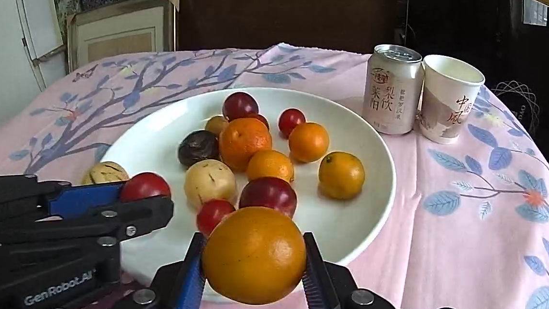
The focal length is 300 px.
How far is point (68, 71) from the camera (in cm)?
130.6
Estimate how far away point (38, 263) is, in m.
0.072
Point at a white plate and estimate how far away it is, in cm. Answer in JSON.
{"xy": [344, 228], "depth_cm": 20.5}
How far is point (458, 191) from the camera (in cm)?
22.8
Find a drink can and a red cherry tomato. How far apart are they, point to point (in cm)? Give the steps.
Drink can: pixel (395, 71), depth: about 26.3 cm
Red cherry tomato: pixel (213, 210), depth: about 20.1 cm
Gap in the image plane: about 21.1 cm
Depth gap = 26.3 - 20.1 = 6.2 cm
Distance = sqrt(gap in the image plane^2 + depth gap^2) = sqrt(21.1^2 + 6.2^2) = 22.0 cm
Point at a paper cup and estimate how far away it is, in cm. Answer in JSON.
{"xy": [451, 82], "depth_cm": 23.4}
